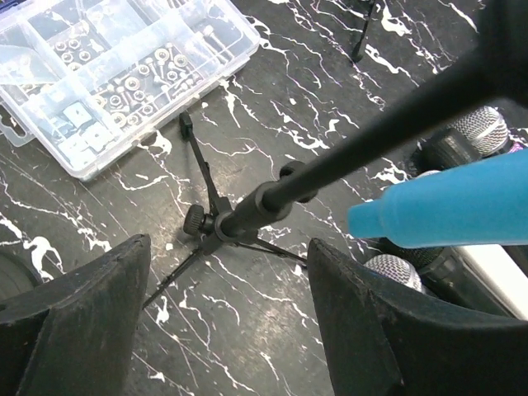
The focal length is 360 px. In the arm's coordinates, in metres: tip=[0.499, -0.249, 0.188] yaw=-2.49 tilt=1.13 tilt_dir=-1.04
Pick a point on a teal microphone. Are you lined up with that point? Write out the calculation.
Teal microphone: pixel (510, 200)
Where the gripper would land if lowered vertically: (184, 266)
Offset right in the image ~ 0.088 m
Offset up in the image ~ 0.011 m
Image right, in the arm's axes = (cos(yaw), sin(yaw)) = (cos(-2.49), sin(-2.49)) = (-0.795, -0.606)
Image up, in the arm's axes = (-sin(yaw), cos(yaw)) = (0.606, -0.795)
Move = offset right * image right + offset up * image up = 0.088 * (-0.795, -0.606) + 0.011 * (0.606, -0.795) = (-0.063, -0.062) m
New position = tip + move = (0.499, -0.249) + (-0.063, -0.062) = (0.436, -0.311) m
Distance to move = sqrt((-0.063)**2 + (-0.062)**2) = 0.088 m
Lined up (within 0.02 m)? 0.088 >= 0.02, so no
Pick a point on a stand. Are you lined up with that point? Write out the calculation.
Stand: pixel (201, 223)
Where the gripper would land if lowered vertically: (184, 266)
Offset right in the image ~ 0.006 m
Offset up in the image ~ 0.027 m
Image right, in the arm's axes = (cos(yaw), sin(yaw)) = (cos(-2.49), sin(-2.49)) = (-0.795, -0.606)
Image up, in the arm's axes = (-sin(yaw), cos(yaw)) = (0.606, -0.795)
Move = offset right * image right + offset up * image up = 0.006 * (-0.795, -0.606) + 0.027 * (0.606, -0.795) = (0.012, -0.025) m
New position = tip + move = (0.499, -0.249) + (0.012, -0.025) = (0.511, -0.274) m
Distance to move = sqrt(0.012**2 + (-0.025)**2) = 0.028 m
Lined up (within 0.02 m)? 0.028 >= 0.02, so no
